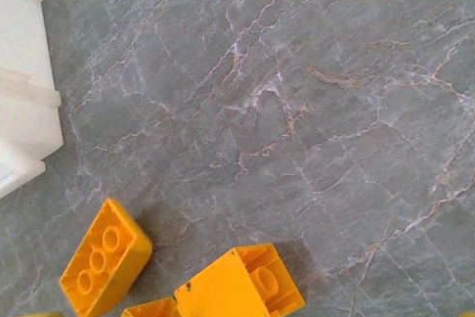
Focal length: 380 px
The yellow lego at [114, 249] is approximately 3.5 cm in width.
